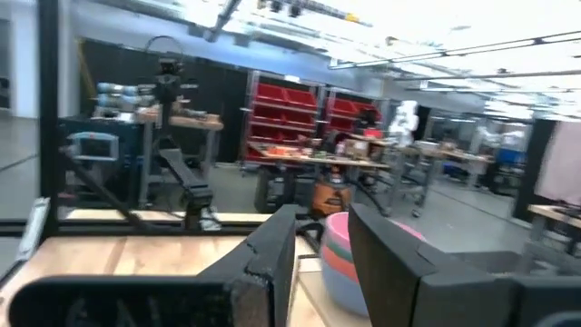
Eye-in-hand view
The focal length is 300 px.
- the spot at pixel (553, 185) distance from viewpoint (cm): 397.1
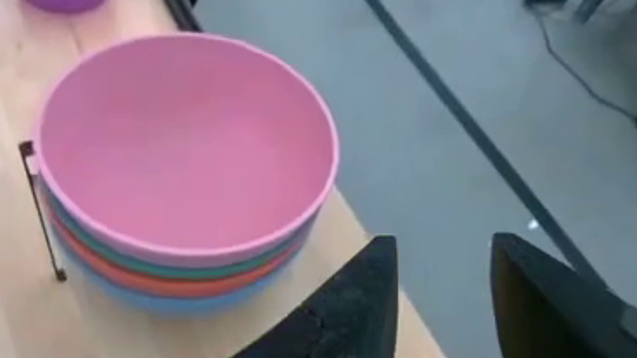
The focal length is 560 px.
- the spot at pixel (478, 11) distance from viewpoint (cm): 244.2
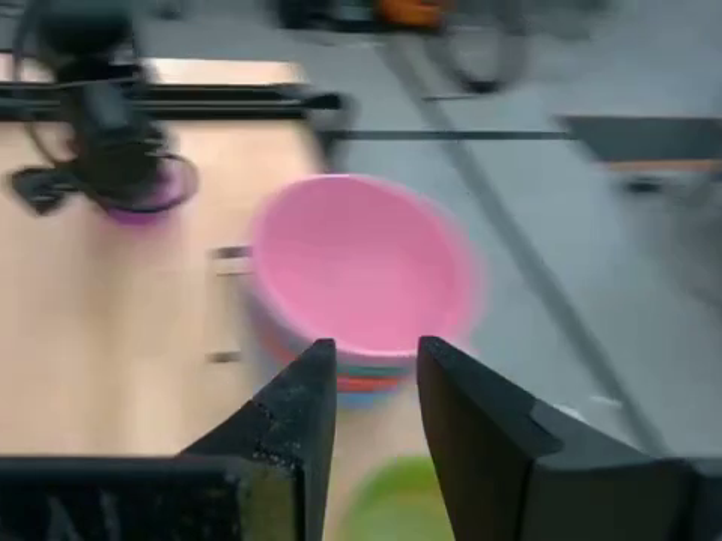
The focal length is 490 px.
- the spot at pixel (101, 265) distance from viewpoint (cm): 56.2
